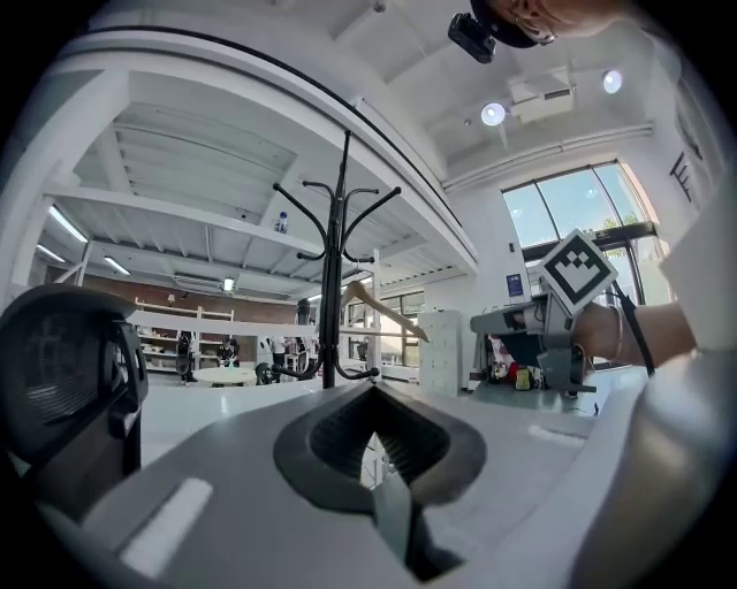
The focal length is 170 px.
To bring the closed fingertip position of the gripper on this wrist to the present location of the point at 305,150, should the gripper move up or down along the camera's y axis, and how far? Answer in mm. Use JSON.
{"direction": "up", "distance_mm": 1055}

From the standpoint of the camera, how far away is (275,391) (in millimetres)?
949

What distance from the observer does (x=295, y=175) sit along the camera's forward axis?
123.9cm

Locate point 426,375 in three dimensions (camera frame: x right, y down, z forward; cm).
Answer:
(125.3, 185.4, 359.2)

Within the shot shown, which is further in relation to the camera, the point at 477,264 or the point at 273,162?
the point at 477,264

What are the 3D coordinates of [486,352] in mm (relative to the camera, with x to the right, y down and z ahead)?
(2241, 1152, 2912)

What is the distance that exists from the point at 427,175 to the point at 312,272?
358.3 centimetres

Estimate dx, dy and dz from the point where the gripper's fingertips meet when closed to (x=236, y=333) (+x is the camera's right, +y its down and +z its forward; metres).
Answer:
(-0.510, 0.096, 0.438)

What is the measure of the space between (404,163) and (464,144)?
367.9 cm

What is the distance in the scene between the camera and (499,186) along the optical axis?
3192mm

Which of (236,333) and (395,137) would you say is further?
(395,137)

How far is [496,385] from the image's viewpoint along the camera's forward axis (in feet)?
8.36

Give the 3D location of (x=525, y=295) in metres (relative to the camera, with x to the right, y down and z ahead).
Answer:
(3.023, 0.034, 2.736)

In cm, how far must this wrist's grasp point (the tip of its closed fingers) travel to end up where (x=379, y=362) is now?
100.1

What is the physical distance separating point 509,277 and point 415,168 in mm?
2753

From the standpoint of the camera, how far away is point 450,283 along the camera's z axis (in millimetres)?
3804

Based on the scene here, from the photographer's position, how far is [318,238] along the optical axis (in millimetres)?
2574

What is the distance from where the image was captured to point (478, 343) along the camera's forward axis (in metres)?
3.06

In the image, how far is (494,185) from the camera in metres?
3.26

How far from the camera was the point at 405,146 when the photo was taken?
2.81 meters

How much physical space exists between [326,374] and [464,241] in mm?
3054

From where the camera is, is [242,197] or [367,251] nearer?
[242,197]

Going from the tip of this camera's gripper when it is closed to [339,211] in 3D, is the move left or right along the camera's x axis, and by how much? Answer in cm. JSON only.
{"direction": "left", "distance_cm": 10.2}

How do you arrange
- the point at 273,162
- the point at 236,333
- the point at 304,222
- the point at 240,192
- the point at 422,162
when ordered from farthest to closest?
the point at 422,162 → the point at 304,222 → the point at 240,192 → the point at 273,162 → the point at 236,333

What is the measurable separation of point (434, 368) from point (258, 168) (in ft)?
14.33

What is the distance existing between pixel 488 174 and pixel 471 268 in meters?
2.33

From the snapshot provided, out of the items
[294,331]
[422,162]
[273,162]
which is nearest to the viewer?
[294,331]
